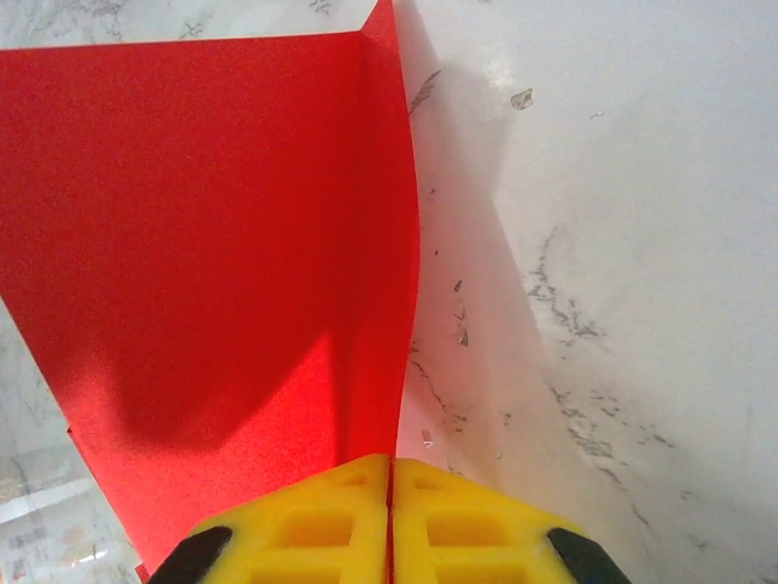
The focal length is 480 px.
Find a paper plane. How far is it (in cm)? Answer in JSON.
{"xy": [206, 230], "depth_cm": 10.9}
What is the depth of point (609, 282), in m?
0.07
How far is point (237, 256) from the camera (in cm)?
11.0
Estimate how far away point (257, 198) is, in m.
0.11
